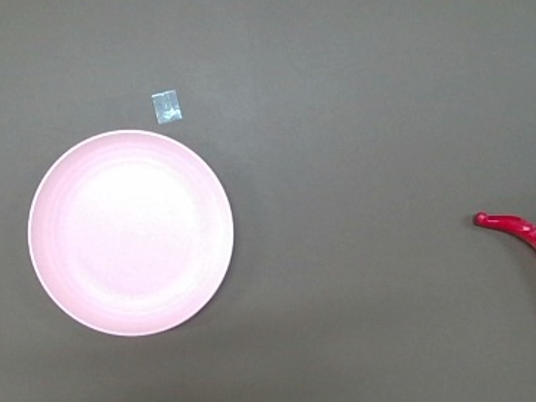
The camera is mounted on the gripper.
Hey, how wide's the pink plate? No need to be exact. I'd estimate 19 centimeters.
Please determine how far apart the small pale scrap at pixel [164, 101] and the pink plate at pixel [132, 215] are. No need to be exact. approx 12 centimeters
